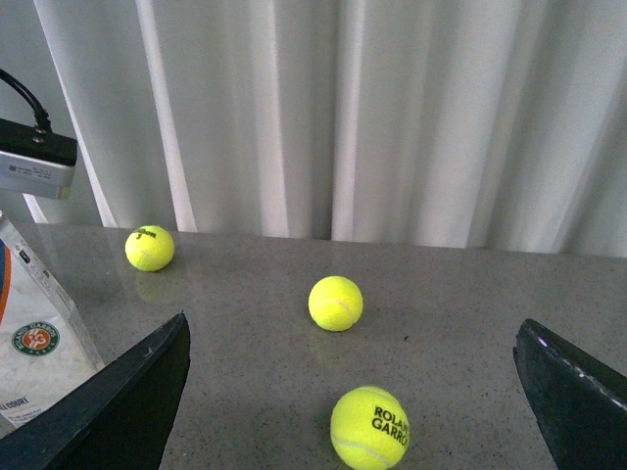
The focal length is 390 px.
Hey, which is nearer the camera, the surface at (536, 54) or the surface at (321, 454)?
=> the surface at (321, 454)
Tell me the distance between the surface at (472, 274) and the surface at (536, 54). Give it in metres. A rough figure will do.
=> 0.33 metres
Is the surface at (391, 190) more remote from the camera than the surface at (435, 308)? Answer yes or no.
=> yes
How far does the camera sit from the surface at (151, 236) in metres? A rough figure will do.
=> 0.57 metres
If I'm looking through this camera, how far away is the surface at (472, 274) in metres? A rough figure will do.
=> 0.61 metres
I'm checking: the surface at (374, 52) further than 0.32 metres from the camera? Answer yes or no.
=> yes
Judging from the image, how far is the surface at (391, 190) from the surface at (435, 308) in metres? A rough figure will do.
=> 0.22 metres
